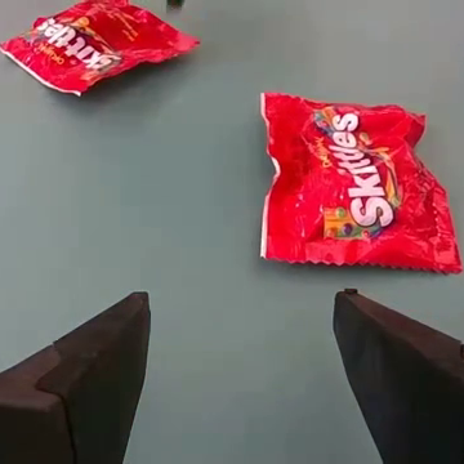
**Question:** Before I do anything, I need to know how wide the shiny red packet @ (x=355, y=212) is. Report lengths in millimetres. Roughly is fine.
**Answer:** 64

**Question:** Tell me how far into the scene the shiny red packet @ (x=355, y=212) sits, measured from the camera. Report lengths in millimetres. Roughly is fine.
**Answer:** 144

